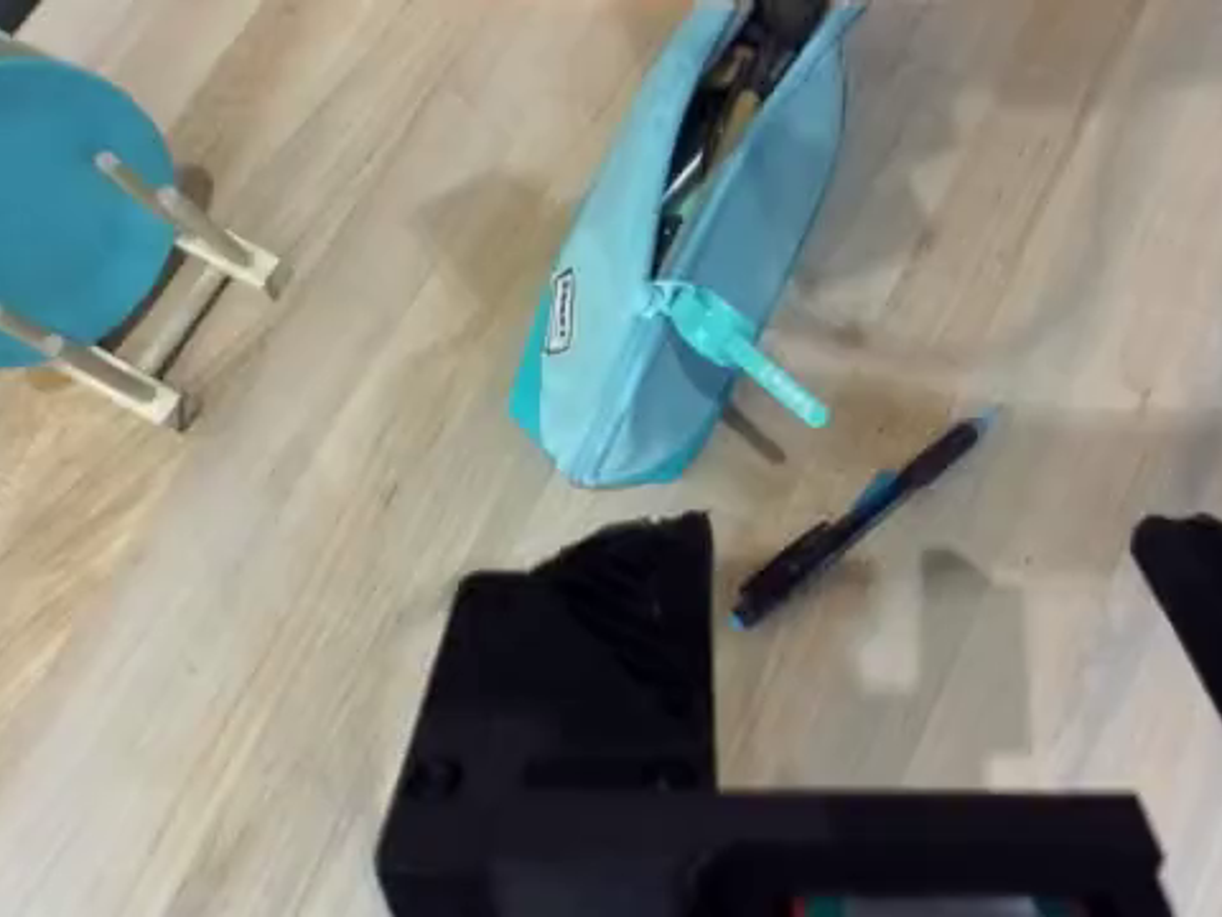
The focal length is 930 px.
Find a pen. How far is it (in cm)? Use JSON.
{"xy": [864, 518], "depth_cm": 38.3}
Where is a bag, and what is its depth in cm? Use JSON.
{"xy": [670, 281], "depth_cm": 29.9}
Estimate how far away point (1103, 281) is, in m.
0.42
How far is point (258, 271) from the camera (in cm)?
38.6
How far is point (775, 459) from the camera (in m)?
0.39
